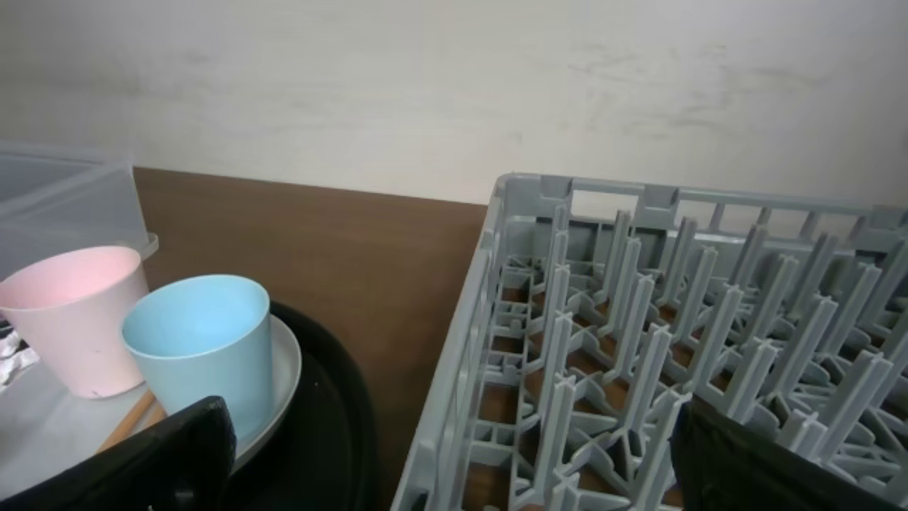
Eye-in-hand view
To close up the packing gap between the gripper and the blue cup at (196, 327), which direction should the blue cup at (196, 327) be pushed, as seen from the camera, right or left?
right

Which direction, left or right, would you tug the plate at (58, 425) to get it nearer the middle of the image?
right

